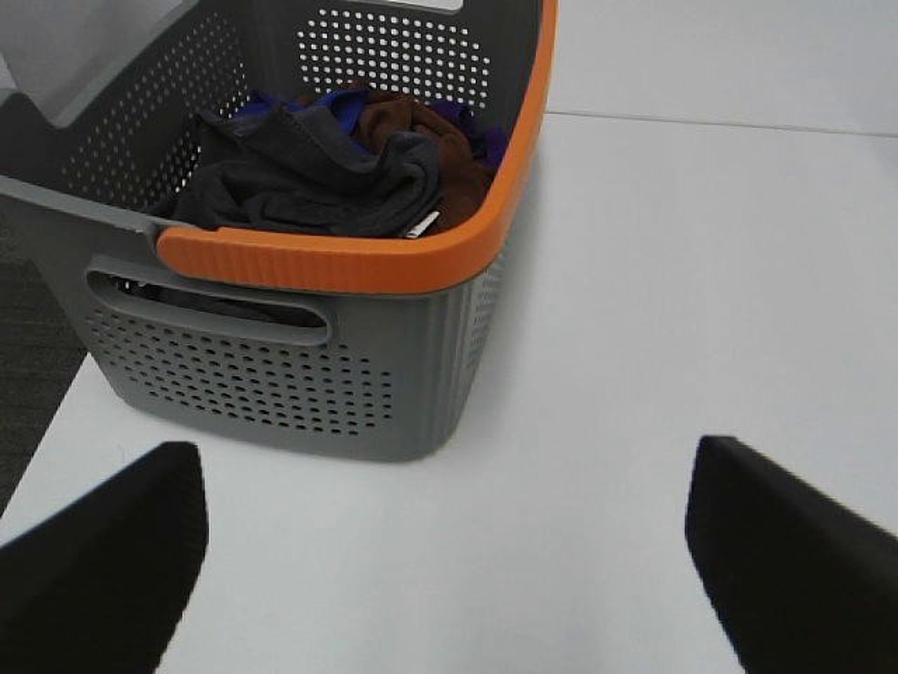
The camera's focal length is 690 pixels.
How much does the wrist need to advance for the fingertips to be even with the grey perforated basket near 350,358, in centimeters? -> 21.4cm
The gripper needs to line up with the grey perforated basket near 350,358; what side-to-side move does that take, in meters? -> Left by 0.045m
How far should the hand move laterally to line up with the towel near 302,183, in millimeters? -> Left by 90mm
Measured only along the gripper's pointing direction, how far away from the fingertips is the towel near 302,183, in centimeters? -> 35.6cm
